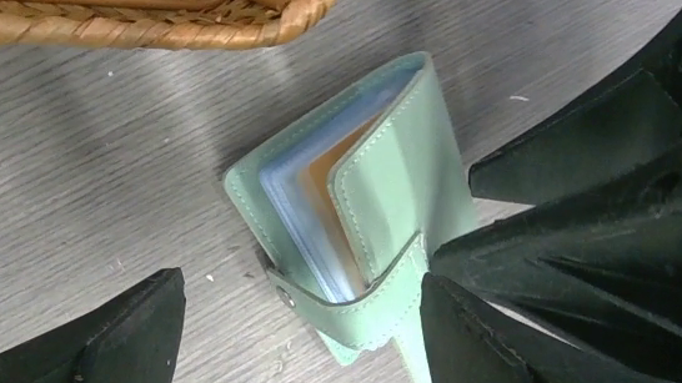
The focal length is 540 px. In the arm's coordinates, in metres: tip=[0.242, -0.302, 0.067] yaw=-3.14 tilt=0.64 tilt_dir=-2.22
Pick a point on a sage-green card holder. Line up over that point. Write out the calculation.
Sage-green card holder: pixel (400, 195)
Where the gripper would land: (244, 222)
Offset right in the image ~ 0.043 m
Offset up in the image ~ 0.014 m
Image right, in the arm's axes = (cos(yaw), sin(yaw)) = (cos(-3.14), sin(-3.14)) = (-1.000, -0.002)
Image up, in the arm's axes = (-sin(yaw), cos(yaw)) = (0.002, -1.000)
Move = offset right * image right + offset up * image up = 0.043 * (-1.000, -0.002) + 0.014 * (0.002, -1.000) = (-0.043, -0.014) m
Target = tip + move = (0.242, -0.302) + (-0.043, -0.014) = (0.199, -0.316) m
Length of the move = sqrt((-0.043)**2 + (-0.014)**2) = 0.045 m
Lined up to begin with (within 0.02 m)? 0.045 >= 0.02, so no
